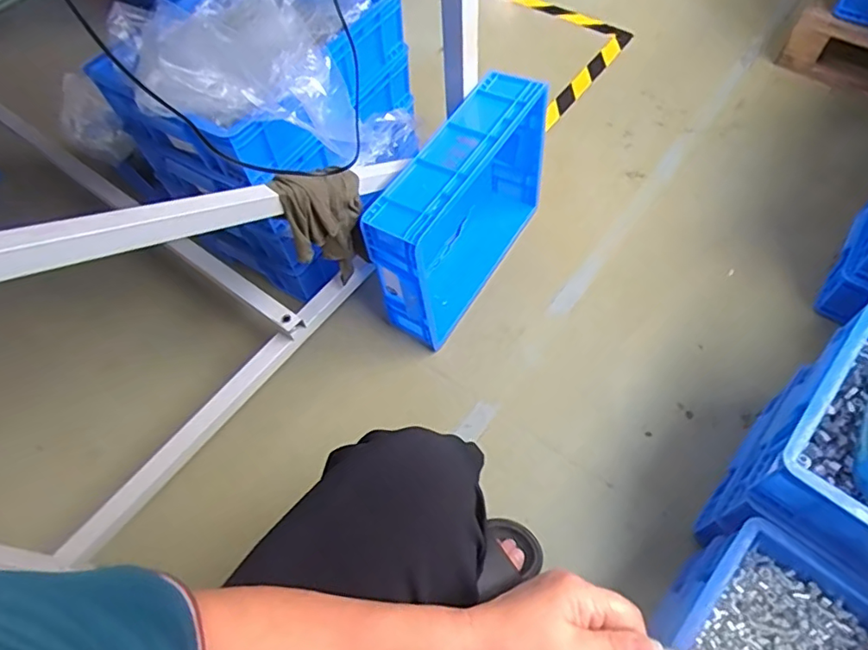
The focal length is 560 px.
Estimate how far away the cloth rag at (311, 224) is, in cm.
82.0
